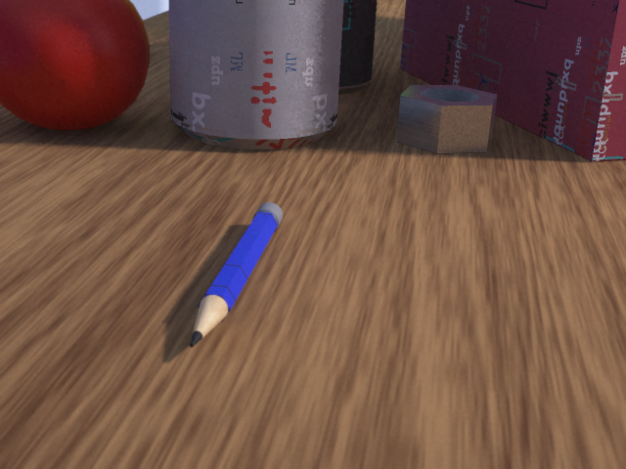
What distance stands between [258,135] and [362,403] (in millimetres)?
182

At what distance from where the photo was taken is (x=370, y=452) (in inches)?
6.62

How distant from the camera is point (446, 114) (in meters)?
0.356

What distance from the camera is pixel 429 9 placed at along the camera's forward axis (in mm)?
485

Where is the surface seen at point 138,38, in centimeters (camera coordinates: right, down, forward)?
(-7.1, -7.9, 35.3)

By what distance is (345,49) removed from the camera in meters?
0.445

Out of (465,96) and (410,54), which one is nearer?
(465,96)

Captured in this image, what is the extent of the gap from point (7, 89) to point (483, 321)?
0.216 m

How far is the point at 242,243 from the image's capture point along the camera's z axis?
24.2cm

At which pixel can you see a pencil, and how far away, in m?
(236, 271), 0.225 m

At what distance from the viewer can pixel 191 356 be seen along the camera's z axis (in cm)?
19.9

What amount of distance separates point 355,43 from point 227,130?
0.419 feet

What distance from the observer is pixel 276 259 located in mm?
253

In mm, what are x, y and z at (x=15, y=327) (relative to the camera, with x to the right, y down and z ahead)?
(-71, 22, 208)

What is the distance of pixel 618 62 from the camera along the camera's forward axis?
1.137 feet

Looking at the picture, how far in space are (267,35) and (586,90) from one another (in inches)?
5.25

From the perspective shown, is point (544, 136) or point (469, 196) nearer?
point (469, 196)

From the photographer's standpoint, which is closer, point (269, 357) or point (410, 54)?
point (269, 357)
